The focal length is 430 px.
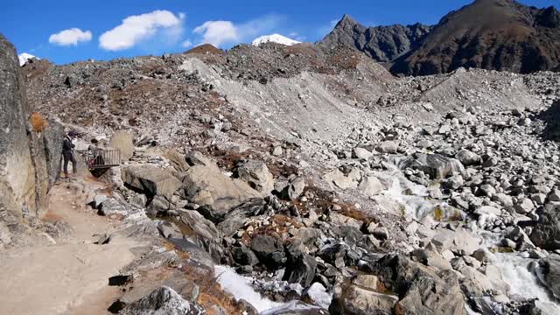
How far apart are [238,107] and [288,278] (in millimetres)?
17690

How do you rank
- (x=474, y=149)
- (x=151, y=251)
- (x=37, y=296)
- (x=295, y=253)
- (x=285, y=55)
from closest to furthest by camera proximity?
1. (x=37, y=296)
2. (x=151, y=251)
3. (x=295, y=253)
4. (x=474, y=149)
5. (x=285, y=55)

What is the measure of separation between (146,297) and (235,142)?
1694 cm

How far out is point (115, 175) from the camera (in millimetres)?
19594

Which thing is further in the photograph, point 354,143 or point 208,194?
point 354,143

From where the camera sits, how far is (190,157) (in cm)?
2231

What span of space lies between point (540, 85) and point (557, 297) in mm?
35983

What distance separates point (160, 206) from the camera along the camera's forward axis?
18.0 m

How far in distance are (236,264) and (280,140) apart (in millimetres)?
12840

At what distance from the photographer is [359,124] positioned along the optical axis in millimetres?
36656

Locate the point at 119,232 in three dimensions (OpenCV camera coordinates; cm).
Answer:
(-550, 256, 1466)

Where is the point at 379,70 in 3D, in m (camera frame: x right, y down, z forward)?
(11.82, -10.36, 50.97)

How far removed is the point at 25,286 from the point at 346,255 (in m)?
11.3

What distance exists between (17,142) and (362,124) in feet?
91.7

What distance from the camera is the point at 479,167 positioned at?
96.9ft

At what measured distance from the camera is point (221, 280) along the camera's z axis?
15.2 m

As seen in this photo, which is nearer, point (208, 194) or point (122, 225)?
point (122, 225)

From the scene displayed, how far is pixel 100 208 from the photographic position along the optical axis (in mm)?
16656

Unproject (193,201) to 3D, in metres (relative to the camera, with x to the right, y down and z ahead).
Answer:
(-3.82, 1.96, 18.98)

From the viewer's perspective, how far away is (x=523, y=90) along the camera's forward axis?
4597 centimetres

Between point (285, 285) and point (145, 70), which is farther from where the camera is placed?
point (145, 70)

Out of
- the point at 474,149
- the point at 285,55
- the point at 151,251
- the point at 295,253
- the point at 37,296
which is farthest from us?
the point at 285,55

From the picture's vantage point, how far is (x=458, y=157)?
3039 centimetres
